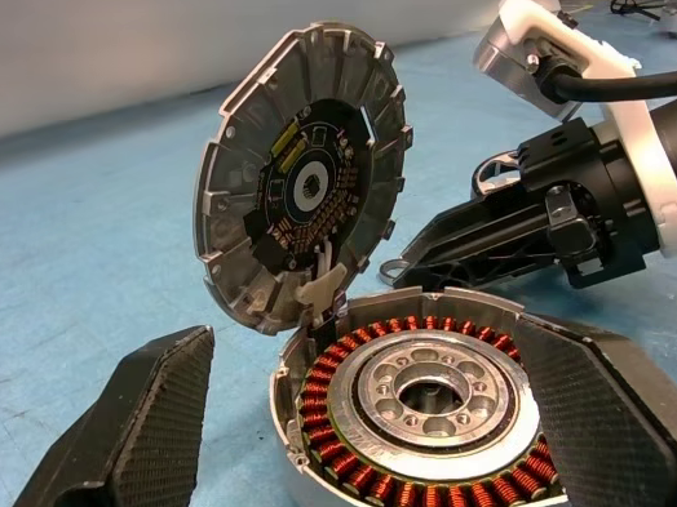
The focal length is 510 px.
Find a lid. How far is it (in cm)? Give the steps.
Pixel: (301, 181)
Endpoints: (265, 333), (336, 24)
Apparent size = sqrt((336 - 265)**2 + (333 - 24)**2) = 317 px
Real size ~ 8.0 cm
Distance from the camera = focal length * real size / apparent size = 510 * 8.0 / 317 = 12.9 cm
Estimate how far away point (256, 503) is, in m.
0.142
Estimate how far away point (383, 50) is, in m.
0.129
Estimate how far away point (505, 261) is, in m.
0.188
